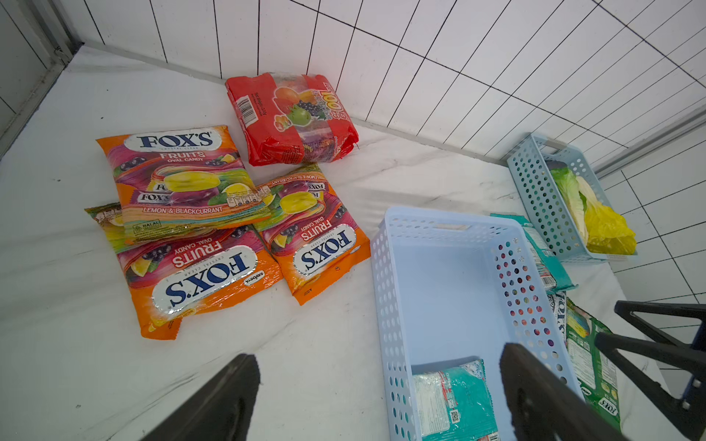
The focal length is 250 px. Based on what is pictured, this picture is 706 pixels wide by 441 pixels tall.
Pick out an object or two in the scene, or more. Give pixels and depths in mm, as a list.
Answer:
- red bag (294, 118): 356 mm

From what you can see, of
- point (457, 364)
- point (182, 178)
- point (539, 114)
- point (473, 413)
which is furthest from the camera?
point (539, 114)

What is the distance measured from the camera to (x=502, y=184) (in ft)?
1.990

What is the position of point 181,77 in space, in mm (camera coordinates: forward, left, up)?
(380, 280, 207)

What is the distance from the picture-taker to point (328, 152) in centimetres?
37.4

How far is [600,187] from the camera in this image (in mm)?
594

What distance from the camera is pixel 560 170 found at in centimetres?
55.8

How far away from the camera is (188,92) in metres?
0.375

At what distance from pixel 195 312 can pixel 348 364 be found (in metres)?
0.181

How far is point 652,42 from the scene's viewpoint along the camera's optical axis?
0.428 metres

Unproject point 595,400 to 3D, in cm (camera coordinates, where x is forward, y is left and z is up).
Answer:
(38.8, -36.4, -26.3)

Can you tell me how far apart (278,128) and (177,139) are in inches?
4.90

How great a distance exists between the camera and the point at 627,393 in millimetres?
491

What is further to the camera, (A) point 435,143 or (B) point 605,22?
(A) point 435,143

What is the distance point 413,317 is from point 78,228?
408mm

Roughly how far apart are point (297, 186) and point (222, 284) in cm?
15.1

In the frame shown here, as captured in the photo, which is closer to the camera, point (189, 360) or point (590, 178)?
point (189, 360)

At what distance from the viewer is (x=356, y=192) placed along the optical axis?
0.421 meters
